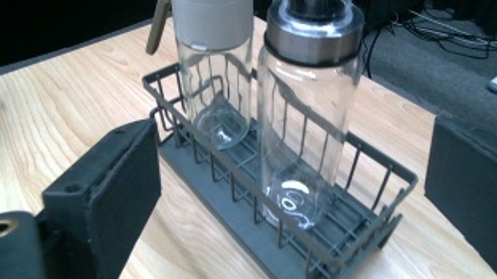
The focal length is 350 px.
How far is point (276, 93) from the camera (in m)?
0.186
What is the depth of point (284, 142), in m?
0.205
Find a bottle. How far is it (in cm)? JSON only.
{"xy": [308, 61], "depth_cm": 17.0}
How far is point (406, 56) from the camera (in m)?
1.682
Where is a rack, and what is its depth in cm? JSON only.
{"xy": [344, 235], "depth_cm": 27.9}
